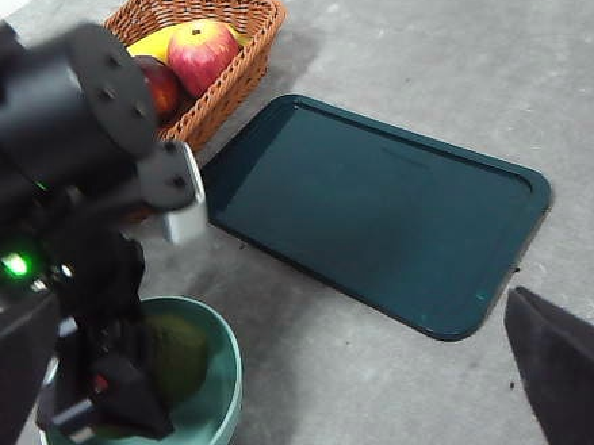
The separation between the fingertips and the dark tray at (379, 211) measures 36.6 cm.
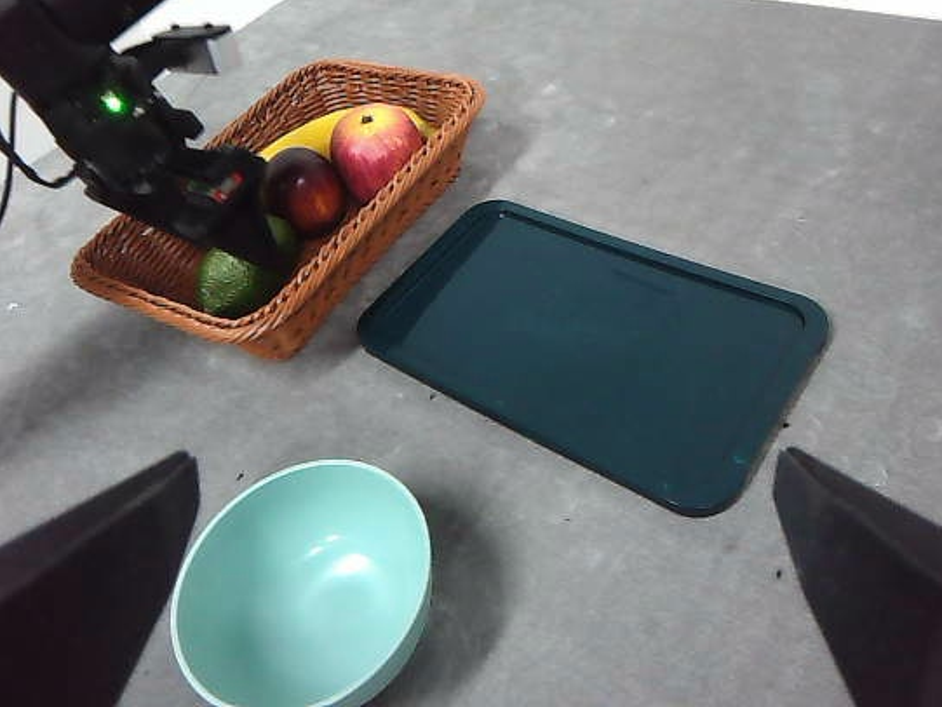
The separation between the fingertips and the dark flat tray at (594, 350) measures 36.6 cm.
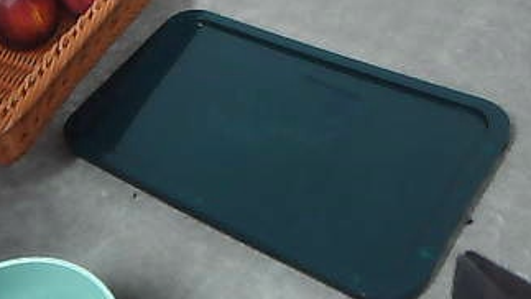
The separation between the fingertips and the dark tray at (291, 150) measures 36.6 cm.
